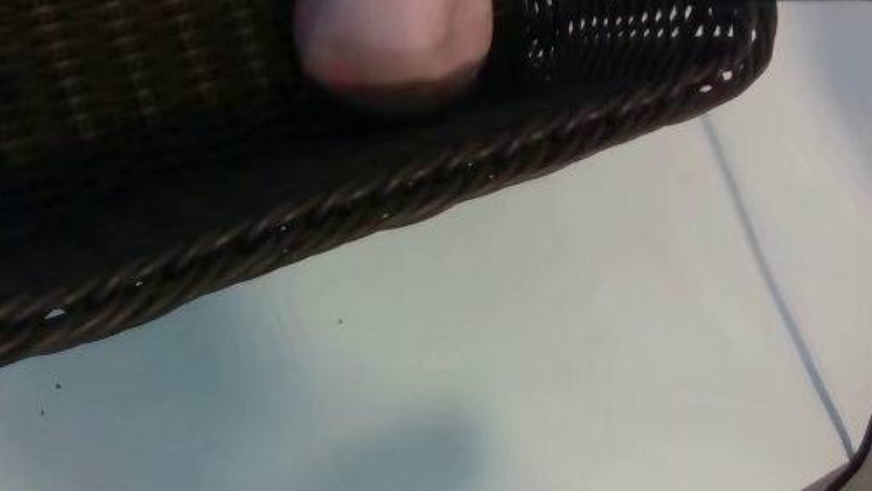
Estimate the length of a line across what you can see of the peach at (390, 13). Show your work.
Real size ≈ 7.1 cm
Endpoints: (295, 13), (493, 13)
Size in the image = 493 − 295 = 198 px
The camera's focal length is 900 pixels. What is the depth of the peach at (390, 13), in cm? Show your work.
Distance from the camera = focal length × real size ÷ size in the image = 900 × 7.1 ÷ 198 = 32.3 cm
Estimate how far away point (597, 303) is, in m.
0.398
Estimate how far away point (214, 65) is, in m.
0.319
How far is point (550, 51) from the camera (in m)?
0.355
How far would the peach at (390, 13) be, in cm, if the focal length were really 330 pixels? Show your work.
Distance from the camera = focal length × real size ÷ size in the image = 330 × 7.1 ÷ 198 = 11.8 cm
